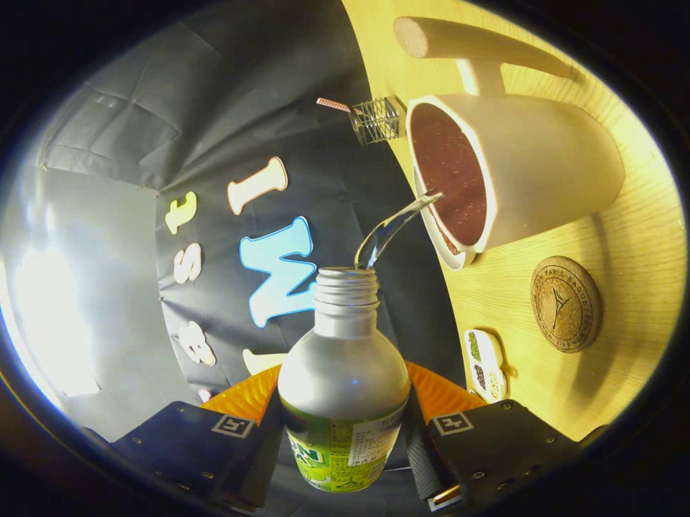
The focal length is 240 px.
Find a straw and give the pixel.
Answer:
[333,104]

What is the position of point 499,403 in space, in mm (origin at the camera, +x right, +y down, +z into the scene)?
(63, 67, 61)

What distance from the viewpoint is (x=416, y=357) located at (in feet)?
1.85

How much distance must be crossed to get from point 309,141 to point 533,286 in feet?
2.80

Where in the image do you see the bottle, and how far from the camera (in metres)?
(344, 388), 0.080 metres

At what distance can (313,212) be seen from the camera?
70.8cm

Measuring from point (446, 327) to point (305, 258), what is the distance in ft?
1.50

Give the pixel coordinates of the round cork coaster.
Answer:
(566, 303)

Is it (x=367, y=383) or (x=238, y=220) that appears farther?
(x=238, y=220)

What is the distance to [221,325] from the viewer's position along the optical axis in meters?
0.77

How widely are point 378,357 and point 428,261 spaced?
1.788 feet

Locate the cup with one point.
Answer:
(525, 172)

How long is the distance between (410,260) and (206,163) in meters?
1.03

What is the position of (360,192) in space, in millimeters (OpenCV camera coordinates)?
(45, -223, 672)

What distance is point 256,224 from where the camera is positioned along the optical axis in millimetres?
770

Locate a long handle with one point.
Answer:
(481, 42)

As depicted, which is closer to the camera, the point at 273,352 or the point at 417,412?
the point at 417,412

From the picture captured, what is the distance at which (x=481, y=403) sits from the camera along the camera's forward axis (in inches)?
2.78

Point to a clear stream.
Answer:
(391, 230)

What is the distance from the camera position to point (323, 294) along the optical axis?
3.81 inches

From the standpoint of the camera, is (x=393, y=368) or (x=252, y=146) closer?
(x=393, y=368)

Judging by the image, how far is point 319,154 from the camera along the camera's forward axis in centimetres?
73.5

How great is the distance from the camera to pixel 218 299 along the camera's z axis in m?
0.78
